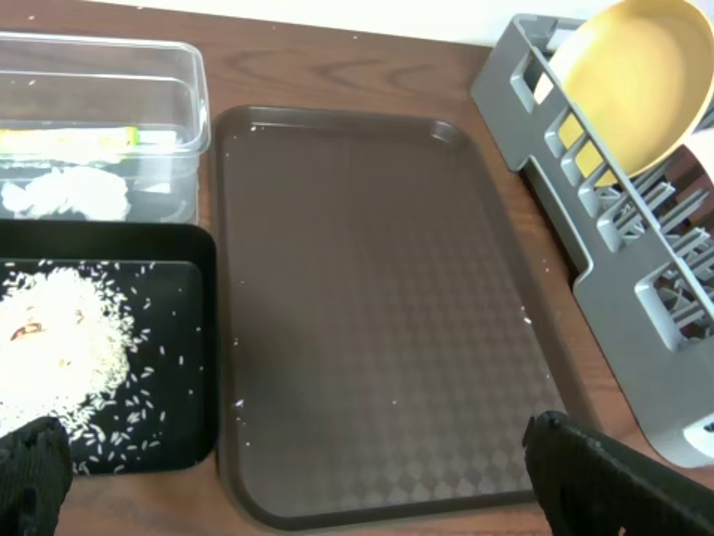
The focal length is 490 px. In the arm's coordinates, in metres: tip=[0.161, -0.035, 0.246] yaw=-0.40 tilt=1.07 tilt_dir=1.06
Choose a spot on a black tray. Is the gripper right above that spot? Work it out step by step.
Black tray: pixel (161, 255)
Where the gripper would land: below the image
Offset right in the image ≈ -0.065 m
Offset up in the image ≈ 0.211 m
Image right, in the arm's axes = (cos(yaw), sin(yaw)) = (cos(-0.40), sin(-0.40)) = (0.921, -0.389)
Image up, in the arm's axes = (-sin(yaw), cos(yaw)) = (0.389, 0.921)
Move = offset right × image right + offset up × image up = -0.065 × (0.921, -0.389) + 0.211 × (0.389, 0.921) = (0.022, 0.220) m
Target = tip + move = (0.161, -0.035) + (0.022, 0.220) = (0.183, 0.185) m
Distance to move = √(0.022² + 0.220²) = 0.221 m
Lined up (within 0.02 m)? 0.221 ≥ 0.02, so no
